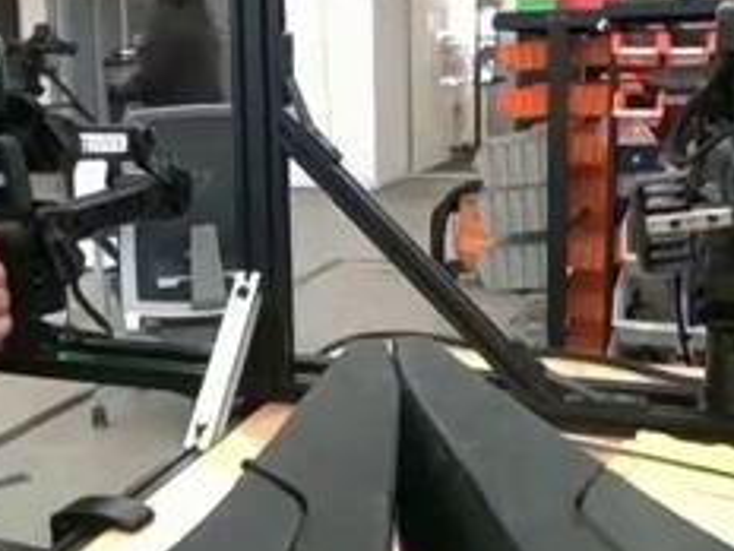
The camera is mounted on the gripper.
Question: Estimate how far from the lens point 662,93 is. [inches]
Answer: 91.5 in.

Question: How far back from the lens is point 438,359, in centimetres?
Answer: 10.0 cm.

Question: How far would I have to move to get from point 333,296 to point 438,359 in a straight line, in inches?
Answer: 154.9 in.

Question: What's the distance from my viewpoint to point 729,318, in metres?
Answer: 0.691 m.

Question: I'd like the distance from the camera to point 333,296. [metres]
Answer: 4.030 m.

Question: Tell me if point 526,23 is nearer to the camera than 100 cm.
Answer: No.

